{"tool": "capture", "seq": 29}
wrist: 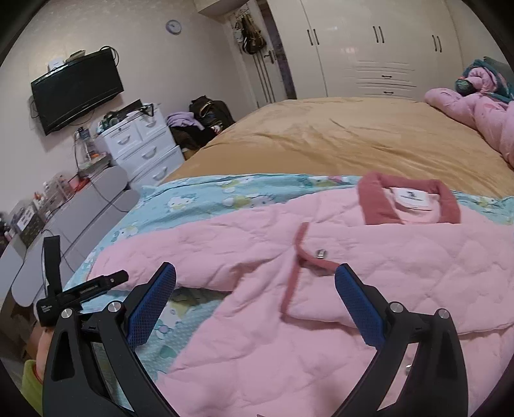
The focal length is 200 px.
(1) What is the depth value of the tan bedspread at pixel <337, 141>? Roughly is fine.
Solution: About 0.61 m
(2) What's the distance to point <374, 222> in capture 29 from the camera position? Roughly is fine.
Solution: About 0.28 m
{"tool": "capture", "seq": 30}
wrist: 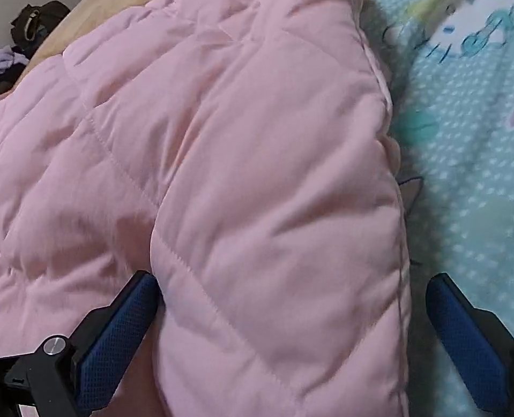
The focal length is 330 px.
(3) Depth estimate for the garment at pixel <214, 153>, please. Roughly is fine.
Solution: About 0.10 m
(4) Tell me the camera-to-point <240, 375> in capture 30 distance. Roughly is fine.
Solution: About 0.08 m
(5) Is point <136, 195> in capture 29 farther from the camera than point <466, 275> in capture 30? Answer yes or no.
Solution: Yes
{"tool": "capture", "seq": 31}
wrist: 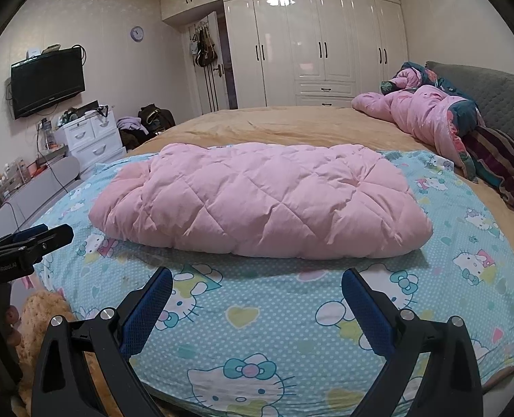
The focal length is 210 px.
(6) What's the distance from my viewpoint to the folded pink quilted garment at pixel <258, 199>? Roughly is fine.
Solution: About 0.26 m
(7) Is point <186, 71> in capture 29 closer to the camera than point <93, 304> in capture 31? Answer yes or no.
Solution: No
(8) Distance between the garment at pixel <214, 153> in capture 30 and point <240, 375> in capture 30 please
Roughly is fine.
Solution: About 0.06 m
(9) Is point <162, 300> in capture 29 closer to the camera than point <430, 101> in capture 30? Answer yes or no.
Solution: Yes
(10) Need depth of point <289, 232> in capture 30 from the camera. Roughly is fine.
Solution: About 0.08 m
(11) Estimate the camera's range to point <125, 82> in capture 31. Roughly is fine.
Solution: About 1.76 m
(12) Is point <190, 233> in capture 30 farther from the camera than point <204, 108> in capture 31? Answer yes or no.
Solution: No
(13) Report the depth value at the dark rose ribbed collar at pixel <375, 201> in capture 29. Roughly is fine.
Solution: About 0.30 m
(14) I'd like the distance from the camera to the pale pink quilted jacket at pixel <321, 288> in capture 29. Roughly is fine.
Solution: About 0.22 m
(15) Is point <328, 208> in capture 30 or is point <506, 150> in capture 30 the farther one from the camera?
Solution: Point <506, 150> in capture 30
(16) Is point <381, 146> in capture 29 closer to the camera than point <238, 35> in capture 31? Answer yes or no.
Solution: Yes
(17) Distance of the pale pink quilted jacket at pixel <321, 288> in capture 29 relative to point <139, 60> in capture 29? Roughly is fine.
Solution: About 2.26 m
